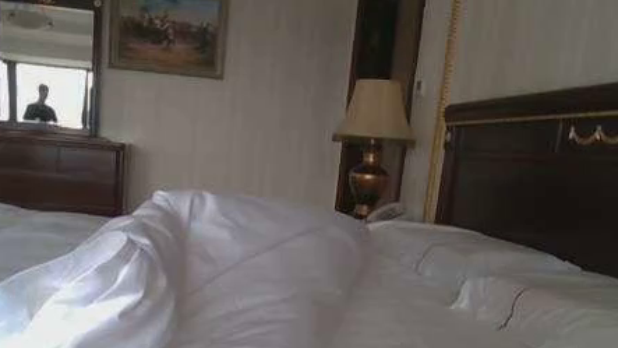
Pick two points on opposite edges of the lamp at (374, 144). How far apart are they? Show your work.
Real span ≈ 57.5 cm
Opposite edges: (359, 80), (385, 187)
Apparent span = √((385 - 359)² + (187 - 80)²) = 110 px
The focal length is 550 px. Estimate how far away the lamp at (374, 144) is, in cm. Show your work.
Distance from the camera = focal length × real span / apparent span = 550 × 57.5 / 110 = 287.5 cm
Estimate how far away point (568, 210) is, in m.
1.710
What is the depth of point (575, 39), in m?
1.772
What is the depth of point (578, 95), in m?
1.657
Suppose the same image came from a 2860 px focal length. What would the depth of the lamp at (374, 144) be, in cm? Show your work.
Distance from the camera = focal length × real span / apparent span = 2860 × 57.5 / 110 = 1495.0 cm
